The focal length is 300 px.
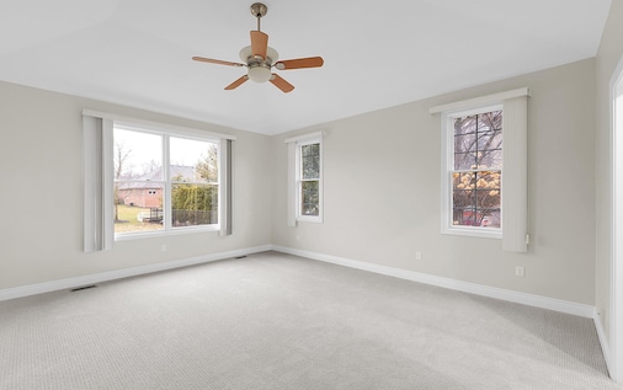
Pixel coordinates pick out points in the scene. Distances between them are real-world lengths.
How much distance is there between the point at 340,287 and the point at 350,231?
4.26 feet

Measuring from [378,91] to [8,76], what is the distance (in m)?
4.61

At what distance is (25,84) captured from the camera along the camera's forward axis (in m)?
3.40

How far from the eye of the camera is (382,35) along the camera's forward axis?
3.39 metres

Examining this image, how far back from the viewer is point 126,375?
1.97 m

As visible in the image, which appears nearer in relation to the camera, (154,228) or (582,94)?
(582,94)

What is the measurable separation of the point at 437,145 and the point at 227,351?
354 centimetres

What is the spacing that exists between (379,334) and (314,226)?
3099 millimetres

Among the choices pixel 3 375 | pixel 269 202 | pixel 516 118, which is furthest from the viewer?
pixel 269 202

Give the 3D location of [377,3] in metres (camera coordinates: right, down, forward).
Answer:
(0.59, -1.78, 2.91)

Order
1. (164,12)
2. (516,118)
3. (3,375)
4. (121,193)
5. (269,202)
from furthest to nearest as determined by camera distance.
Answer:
(269,202) > (121,193) > (516,118) > (164,12) > (3,375)

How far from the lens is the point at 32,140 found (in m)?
3.47

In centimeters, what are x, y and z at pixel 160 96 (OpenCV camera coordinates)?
(-224, -144, 432)

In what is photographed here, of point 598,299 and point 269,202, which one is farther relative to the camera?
point 269,202

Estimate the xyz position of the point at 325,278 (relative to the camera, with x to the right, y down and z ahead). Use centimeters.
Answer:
(18, 123, 446)

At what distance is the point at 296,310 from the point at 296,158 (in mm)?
3438

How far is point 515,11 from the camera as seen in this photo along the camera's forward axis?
113 inches

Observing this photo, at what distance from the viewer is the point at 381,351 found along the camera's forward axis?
2.47 metres

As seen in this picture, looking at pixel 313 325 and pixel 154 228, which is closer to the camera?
pixel 313 325

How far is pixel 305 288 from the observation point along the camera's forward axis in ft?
13.1

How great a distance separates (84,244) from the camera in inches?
151

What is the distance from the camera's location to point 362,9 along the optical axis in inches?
117

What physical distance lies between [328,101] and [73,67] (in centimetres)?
343
